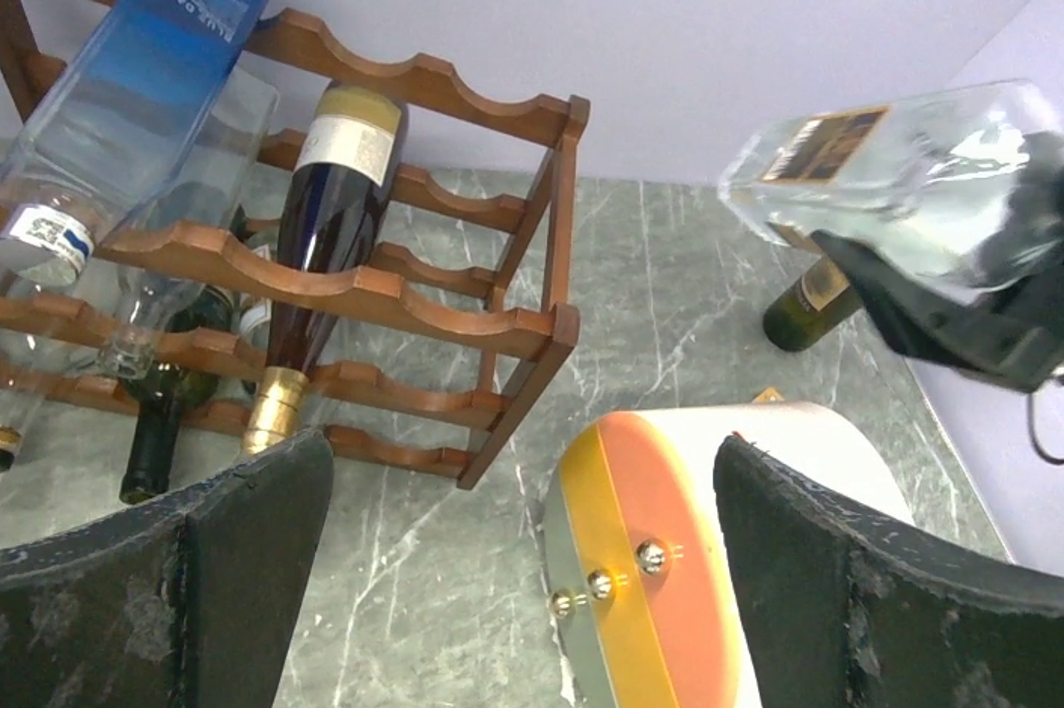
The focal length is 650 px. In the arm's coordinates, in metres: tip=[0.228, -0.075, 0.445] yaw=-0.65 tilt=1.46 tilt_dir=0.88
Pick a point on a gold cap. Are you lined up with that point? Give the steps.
Gold cap: at (281, 390)
Spot straight below the gripper: (345, 672)
Offset right in the image ≈ -0.082 m
Offset up in the image ≈ 0.147 m
Image right, in the arm's axes = (cos(yaw), sin(yaw)) = (cos(-0.65), sin(-0.65)) = (0.796, -0.605)
Image up, in the arm's axes = (-sin(yaw), cos(yaw)) = (0.605, 0.796)
Move = offset right × image right + offset up × image up = -0.082 × (0.796, -0.605) + 0.147 × (0.605, 0.796) = (0.024, 0.167) m
New position = tip + move = (0.228, -0.075) + (0.024, 0.167) = (0.252, 0.092) m
Length of the move = √(0.024² + 0.167²) = 0.169 m
Lined up (within 0.02 m)? 0.169 ≥ 0.02, so no
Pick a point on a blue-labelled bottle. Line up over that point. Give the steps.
Blue-labelled bottle: at (100, 149)
Spot straight below the gripper: (345, 672)
Offset right in the image ≈ -0.176 m
Offset up in the image ≈ 0.187 m
Image right, in the arm's axes = (cos(yaw), sin(yaw)) = (cos(-0.65), sin(-0.65)) = (0.796, -0.605)
Image up, in the arm's axes = (-sin(yaw), cos(yaw)) = (0.605, 0.796)
Move = offset right × image right + offset up × image up = -0.176 × (0.796, -0.605) + 0.187 × (0.605, 0.796) = (-0.027, 0.255) m
New position = tip + move = (0.228, -0.075) + (-0.027, 0.255) = (0.201, 0.180) m
Length of the move = √((-0.027)² + 0.255²) = 0.256 m
Already lined up (within 0.02 m)? 0.256 ≥ 0.02, so no
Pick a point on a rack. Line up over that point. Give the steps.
Rack: at (196, 252)
Spot straight below the gripper: (345, 672)
Offset right in the image ≈ -0.131 m
Offset up in the image ≈ 0.169 m
Image right, in the arm's axes = (cos(yaw), sin(yaw)) = (cos(-0.65), sin(-0.65)) = (0.796, -0.605)
Image up, in the arm's axes = (-sin(yaw), cos(yaw)) = (0.605, 0.796)
Move = offset right × image right + offset up × image up = -0.131 × (0.796, -0.605) + 0.169 × (0.605, 0.796) = (-0.002, 0.214) m
New position = tip + move = (0.228, -0.075) + (-0.002, 0.214) = (0.226, 0.139) m
Length of the move = √((-0.002)² + 0.214²) = 0.214 m
Already lined up (within 0.02 m)? 0.214 ≥ 0.02, so no
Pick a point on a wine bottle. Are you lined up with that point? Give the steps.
Wine bottle: at (348, 158)
Spot straight below the gripper: (345, 672)
Offset right in the image ≈ -0.074 m
Offset up in the image ≈ 0.325 m
Image right, in the arm's axes = (cos(yaw), sin(yaw)) = (cos(-0.65), sin(-0.65)) = (0.796, -0.605)
Image up, in the arm's axes = (-sin(yaw), cos(yaw)) = (0.605, 0.796)
Move = offset right × image right + offset up × image up = -0.074 × (0.796, -0.605) + 0.325 × (0.605, 0.796) = (0.138, 0.303) m
New position = tip + move = (0.228, -0.075) + (0.138, 0.303) = (0.366, 0.228) m
Length of the move = √(0.138² + 0.303²) = 0.333 m
Lined up (within 0.02 m)? 0.333 ≥ 0.02, so no
